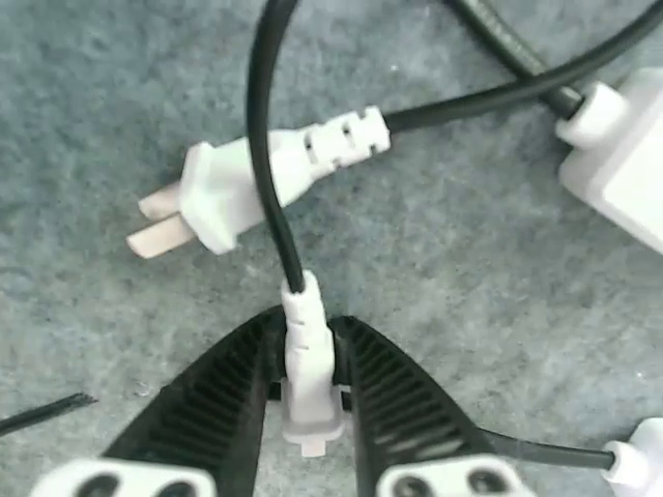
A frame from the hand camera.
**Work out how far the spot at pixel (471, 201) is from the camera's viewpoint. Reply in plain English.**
111 mm.

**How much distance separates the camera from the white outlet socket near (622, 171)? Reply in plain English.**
91 mm or so.

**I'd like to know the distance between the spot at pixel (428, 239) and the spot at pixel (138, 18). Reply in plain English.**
My estimate is 79 mm.

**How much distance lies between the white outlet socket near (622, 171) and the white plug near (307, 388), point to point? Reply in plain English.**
It's about 79 mm.

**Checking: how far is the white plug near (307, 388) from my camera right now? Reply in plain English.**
Depth: 106 mm.

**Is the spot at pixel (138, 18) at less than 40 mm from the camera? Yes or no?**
no

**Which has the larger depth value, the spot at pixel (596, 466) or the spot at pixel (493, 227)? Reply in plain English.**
Looks like the spot at pixel (596, 466).

